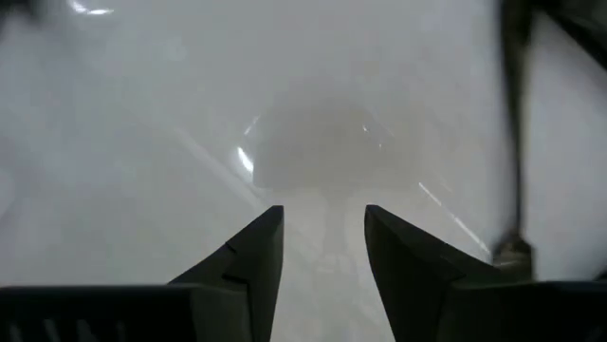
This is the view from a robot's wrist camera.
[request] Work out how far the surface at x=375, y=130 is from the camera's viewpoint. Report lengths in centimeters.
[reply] 19
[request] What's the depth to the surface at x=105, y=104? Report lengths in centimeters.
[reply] 20
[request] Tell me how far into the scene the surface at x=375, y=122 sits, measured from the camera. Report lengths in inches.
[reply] 8
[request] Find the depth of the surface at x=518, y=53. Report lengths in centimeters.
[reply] 18
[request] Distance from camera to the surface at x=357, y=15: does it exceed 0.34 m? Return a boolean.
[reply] False
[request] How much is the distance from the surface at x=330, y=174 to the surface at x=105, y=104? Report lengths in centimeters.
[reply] 15
